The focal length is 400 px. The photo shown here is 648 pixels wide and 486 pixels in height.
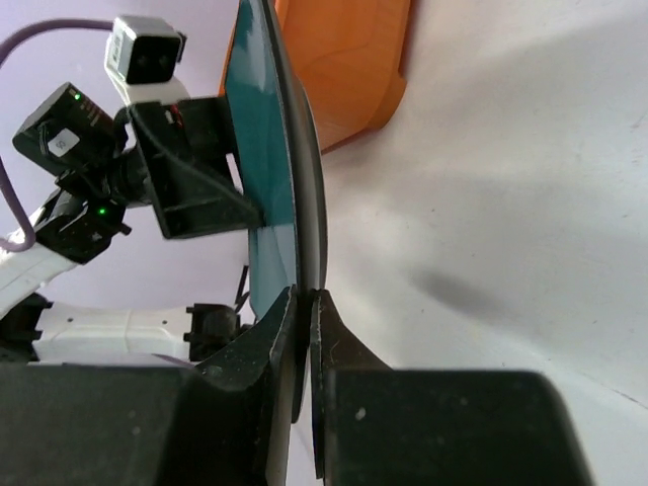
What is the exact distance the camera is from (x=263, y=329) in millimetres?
98

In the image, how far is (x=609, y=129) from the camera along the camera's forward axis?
235 millimetres

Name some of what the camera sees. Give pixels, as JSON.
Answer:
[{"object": "plate", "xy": [266, 151]}]

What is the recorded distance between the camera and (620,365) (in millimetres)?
205

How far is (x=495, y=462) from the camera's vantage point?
29 mm

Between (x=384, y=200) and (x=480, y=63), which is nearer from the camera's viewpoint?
(x=480, y=63)

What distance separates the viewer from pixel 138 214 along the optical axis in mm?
831

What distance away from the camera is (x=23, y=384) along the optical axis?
33 millimetres

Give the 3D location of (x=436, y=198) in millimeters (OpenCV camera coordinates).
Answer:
(105, -47, 369)

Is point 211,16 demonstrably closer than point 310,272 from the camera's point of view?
No

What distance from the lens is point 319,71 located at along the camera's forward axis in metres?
0.406

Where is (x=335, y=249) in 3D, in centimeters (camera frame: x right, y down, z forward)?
(1.5, 0.1, 54.3)

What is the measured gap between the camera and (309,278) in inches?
5.21

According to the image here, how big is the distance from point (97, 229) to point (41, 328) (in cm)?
24.7

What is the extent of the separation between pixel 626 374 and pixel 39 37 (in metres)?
0.932

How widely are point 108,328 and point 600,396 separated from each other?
1.839 ft

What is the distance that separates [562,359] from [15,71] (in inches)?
35.88
